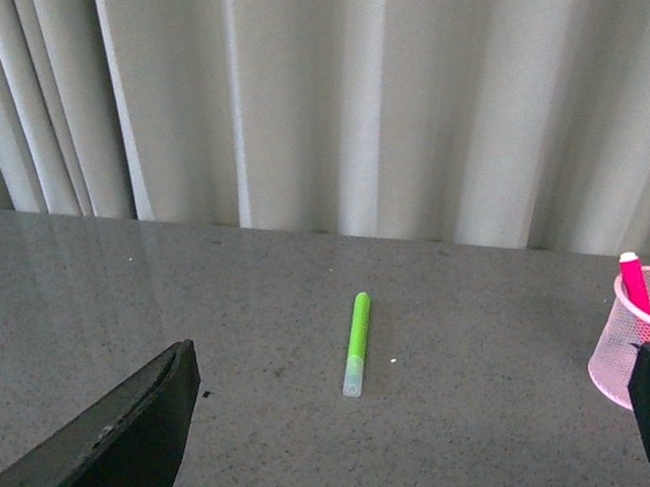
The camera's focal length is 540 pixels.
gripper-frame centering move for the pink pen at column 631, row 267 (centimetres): right 21.2 and down 15.8
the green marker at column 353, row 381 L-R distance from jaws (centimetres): left 1.4
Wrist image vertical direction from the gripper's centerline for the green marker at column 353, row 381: down
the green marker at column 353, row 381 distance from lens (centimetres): 46.3
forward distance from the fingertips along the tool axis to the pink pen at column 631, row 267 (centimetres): 29.1
